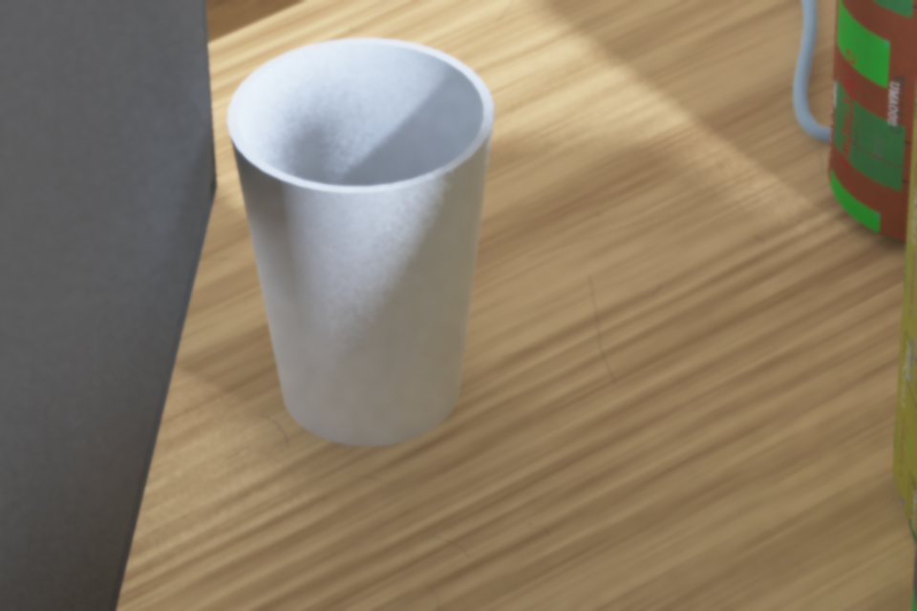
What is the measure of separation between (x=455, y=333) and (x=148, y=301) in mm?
168

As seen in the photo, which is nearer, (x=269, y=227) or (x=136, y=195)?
(x=136, y=195)

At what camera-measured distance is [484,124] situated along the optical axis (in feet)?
4.209

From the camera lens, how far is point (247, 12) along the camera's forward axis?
3102mm

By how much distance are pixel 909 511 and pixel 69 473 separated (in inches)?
13.13

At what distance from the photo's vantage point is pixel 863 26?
1.367 metres

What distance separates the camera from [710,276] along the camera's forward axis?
4.595 ft

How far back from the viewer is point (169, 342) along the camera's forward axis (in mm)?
1218

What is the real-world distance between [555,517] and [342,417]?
7.7 centimetres

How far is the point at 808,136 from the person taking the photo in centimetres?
146.3

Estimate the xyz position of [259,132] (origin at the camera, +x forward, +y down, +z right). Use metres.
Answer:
(1.312, -0.055, -0.063)

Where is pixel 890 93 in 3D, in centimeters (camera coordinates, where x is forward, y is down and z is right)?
(137.2, -7.0, 14.2)

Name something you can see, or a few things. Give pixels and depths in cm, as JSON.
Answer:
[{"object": "cup", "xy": [365, 249], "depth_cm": 127.3}]

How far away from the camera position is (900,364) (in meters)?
1.289

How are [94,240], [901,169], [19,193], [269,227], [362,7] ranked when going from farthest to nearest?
[362,7] > [901,169] > [269,227] > [94,240] > [19,193]

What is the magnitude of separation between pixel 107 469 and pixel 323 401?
21.0cm

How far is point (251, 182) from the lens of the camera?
4.191 feet

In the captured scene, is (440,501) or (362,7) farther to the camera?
(362,7)
